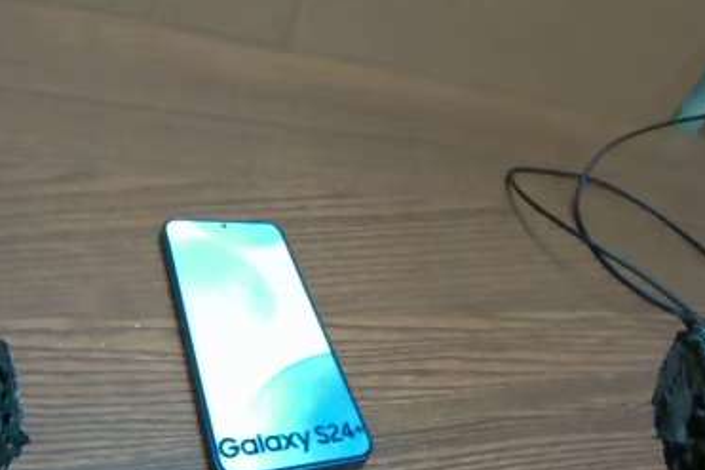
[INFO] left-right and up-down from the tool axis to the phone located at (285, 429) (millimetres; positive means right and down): -14, 157
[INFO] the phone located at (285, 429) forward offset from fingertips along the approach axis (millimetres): 120
